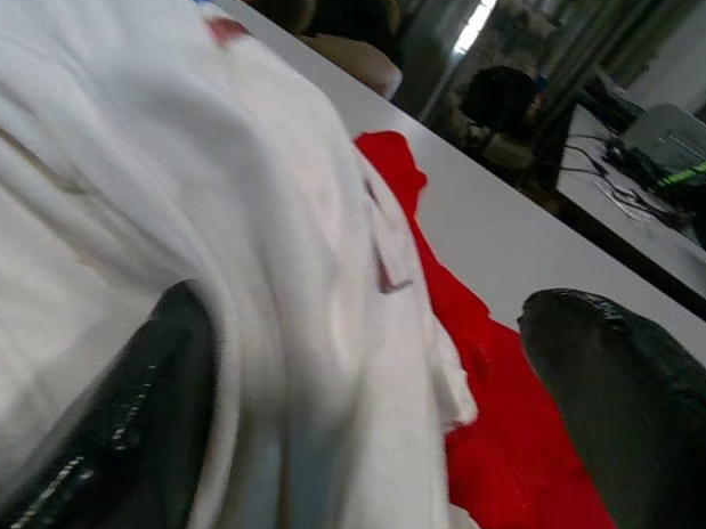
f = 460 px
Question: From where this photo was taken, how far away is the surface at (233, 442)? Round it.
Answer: Around 8 centimetres

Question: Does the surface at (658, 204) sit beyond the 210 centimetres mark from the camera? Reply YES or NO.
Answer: NO

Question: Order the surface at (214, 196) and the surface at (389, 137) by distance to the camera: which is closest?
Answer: The surface at (214, 196)

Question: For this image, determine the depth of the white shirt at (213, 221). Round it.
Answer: Around 10 centimetres

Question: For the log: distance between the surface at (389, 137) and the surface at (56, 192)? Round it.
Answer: Around 41 centimetres

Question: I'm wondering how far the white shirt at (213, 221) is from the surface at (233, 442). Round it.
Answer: Around 4 centimetres

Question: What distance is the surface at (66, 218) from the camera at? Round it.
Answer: Around 10 centimetres

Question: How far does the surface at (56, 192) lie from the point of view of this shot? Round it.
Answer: Around 10 centimetres

